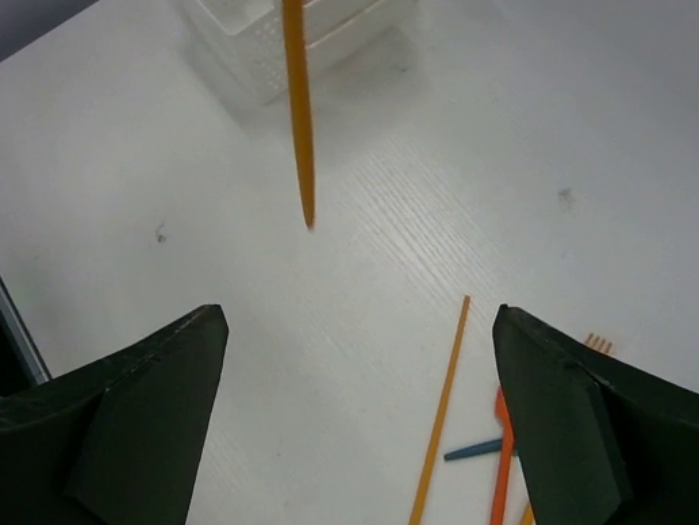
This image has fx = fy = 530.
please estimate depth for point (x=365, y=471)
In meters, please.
The camera sees point (x=365, y=471) at a depth of 0.402 m.
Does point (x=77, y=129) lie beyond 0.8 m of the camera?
no
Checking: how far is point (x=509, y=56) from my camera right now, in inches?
Seen from the camera, point (x=509, y=56) lies at a depth of 19.4 in.
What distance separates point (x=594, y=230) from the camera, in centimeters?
Seen from the camera, point (x=594, y=230) lies at a depth of 43.7 cm.
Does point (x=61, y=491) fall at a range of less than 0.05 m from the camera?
no
